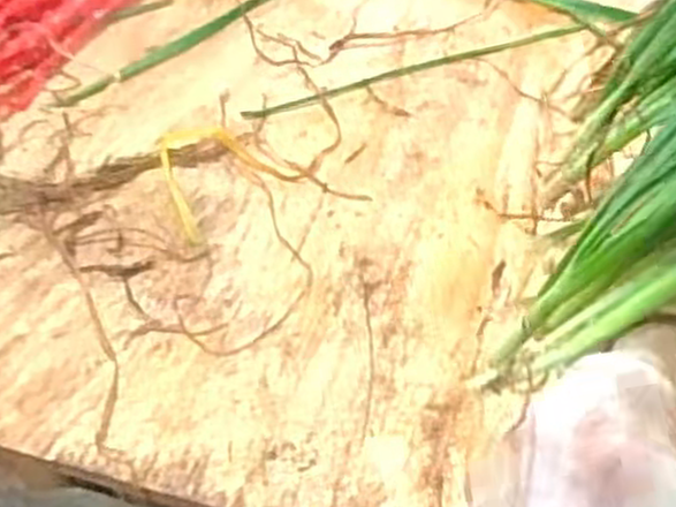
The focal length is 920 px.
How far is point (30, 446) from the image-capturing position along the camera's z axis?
1.146 ft

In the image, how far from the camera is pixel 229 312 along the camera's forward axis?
14.79 inches

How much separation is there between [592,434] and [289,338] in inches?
6.84

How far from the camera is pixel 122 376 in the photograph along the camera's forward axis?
0.363 meters

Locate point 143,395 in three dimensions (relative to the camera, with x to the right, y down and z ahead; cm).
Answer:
(-7.3, 5.4, 35.7)

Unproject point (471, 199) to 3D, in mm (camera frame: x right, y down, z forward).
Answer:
(59, -24, 399)

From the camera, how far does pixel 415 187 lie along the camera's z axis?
40.7 centimetres

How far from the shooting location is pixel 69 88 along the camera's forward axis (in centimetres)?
45.1

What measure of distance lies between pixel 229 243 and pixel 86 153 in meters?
0.085

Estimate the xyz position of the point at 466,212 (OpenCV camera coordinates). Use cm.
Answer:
(5.6, -1.8, 39.5)

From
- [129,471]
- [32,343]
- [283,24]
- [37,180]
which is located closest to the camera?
[129,471]

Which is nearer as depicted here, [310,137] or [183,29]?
[310,137]

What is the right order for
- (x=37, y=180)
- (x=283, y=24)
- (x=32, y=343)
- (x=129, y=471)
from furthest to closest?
(x=283, y=24)
(x=37, y=180)
(x=32, y=343)
(x=129, y=471)

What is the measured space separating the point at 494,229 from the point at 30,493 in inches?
9.96

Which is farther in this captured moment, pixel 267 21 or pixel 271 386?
pixel 267 21

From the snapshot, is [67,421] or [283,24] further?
[283,24]

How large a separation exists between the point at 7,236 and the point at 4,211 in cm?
1.2

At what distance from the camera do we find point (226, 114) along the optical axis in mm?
436

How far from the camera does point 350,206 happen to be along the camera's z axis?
0.402 meters

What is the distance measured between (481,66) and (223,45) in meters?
0.131

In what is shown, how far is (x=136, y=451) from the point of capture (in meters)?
0.344

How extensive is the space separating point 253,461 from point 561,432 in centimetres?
15.0

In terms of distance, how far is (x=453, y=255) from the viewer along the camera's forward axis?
1.259 ft
